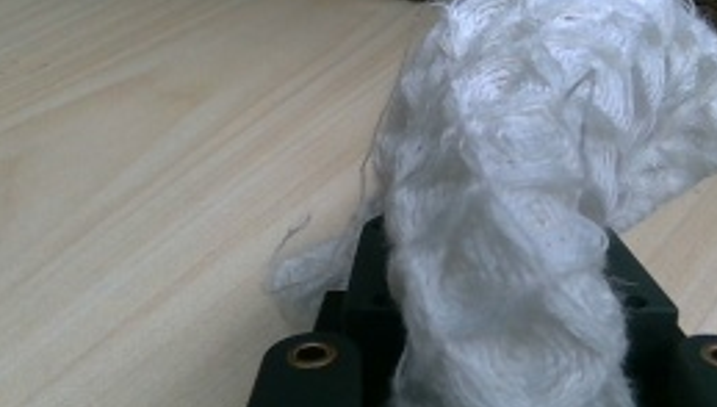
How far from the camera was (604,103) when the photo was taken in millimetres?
78

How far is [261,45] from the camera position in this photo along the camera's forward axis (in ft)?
0.681

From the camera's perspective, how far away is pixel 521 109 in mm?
75

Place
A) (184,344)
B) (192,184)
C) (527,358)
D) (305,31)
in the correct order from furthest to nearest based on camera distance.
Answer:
(305,31), (192,184), (184,344), (527,358)

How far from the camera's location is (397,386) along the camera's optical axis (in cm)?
7.5

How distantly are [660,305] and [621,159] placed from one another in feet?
0.070

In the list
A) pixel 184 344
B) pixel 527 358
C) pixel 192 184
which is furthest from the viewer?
pixel 192 184

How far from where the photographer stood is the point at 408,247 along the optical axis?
77 millimetres

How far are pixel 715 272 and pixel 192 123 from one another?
0.532ft

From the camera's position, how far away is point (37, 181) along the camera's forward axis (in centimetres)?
17.7

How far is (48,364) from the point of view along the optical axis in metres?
0.151

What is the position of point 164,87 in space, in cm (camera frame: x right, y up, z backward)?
(-6.0, 3.6, -19.7)

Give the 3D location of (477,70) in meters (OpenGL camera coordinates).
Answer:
(0.016, 0.018, -0.079)

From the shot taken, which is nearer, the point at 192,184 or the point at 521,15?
the point at 521,15

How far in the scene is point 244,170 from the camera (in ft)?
0.595

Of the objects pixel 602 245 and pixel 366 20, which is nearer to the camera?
pixel 602 245

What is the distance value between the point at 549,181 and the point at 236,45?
0.158 metres

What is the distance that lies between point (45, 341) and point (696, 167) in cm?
14.9

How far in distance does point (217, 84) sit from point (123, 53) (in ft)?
0.107

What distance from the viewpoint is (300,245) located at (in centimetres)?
16.8

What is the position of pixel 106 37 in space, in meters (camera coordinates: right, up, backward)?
(-0.081, 0.054, -0.207)

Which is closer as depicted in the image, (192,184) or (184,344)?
(184,344)

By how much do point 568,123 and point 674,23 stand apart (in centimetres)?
2.5
